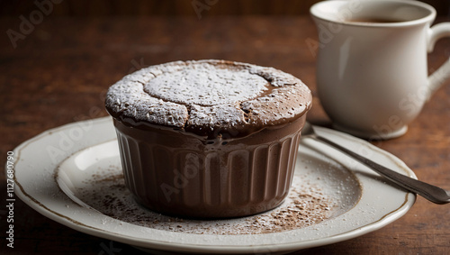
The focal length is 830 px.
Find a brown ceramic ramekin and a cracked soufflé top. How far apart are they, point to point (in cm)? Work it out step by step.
Brown ceramic ramekin: pixel (208, 136), depth ≈ 37.3 cm
Cracked soufflé top: pixel (208, 98), depth ≈ 39.3 cm
Difference in the image plane ≈ 1.8 cm
Depth difference = 39.3 − 37.3 = 2.0 cm
Straight-line distance = √(difference in the image plane² + depth difference²) = √(1.8² + 2.0²) = 2.7 cm
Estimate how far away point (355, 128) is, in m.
0.514
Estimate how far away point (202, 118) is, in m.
0.375
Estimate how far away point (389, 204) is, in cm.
38.9
